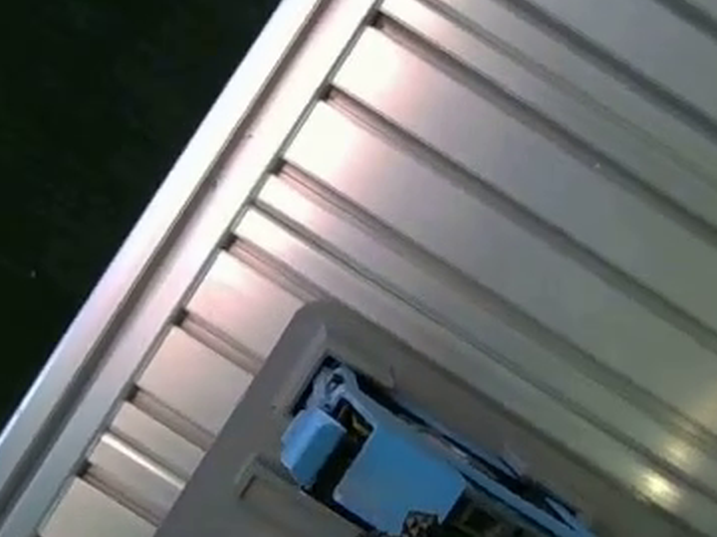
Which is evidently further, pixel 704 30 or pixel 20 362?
pixel 20 362

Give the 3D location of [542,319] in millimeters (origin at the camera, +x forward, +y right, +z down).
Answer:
(350, 81, 22)

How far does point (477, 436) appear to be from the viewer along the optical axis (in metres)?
0.34

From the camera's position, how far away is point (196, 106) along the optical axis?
1152 mm

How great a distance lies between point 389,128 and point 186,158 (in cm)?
9.1

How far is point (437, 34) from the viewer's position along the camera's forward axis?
34.9 centimetres

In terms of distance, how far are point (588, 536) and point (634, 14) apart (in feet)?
0.74

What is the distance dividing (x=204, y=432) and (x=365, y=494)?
0.561 feet

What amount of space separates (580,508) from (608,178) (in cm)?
14.6

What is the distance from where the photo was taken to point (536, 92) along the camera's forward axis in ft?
1.15

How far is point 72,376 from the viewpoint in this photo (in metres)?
0.34

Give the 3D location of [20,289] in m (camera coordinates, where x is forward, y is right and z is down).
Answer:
(1.144, -0.495, 0.031)

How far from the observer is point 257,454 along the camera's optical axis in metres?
0.34

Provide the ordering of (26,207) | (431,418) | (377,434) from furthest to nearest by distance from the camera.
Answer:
(26,207), (431,418), (377,434)

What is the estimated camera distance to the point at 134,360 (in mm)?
345

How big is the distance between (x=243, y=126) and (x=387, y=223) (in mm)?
77

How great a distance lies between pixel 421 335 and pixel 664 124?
0.471ft

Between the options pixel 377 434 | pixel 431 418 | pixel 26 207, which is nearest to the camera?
pixel 377 434

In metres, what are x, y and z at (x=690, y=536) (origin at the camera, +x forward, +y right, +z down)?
(0.351, 0.147, 0.119)

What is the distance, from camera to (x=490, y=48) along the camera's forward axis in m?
0.35

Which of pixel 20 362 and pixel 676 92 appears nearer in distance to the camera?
pixel 676 92

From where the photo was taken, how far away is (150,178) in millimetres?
1149

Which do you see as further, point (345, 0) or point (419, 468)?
point (345, 0)
